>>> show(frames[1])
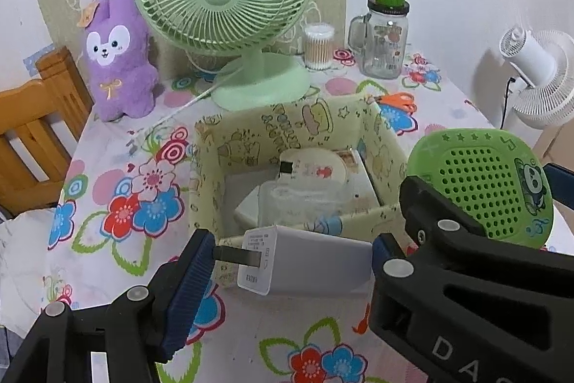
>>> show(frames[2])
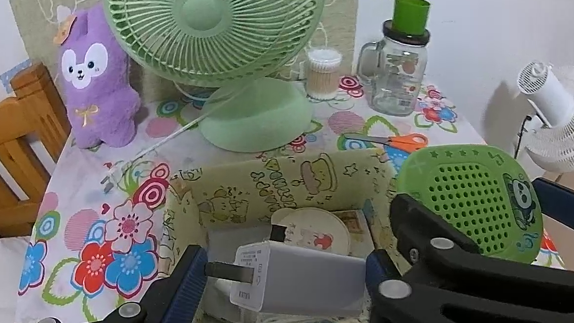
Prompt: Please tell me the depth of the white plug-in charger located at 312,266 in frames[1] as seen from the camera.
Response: about 10.2 cm

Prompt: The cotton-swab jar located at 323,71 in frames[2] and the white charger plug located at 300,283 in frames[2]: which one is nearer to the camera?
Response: the white charger plug

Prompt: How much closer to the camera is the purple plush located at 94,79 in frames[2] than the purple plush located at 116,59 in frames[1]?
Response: 5.6 cm

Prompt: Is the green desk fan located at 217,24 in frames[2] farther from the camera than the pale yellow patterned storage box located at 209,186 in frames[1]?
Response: no

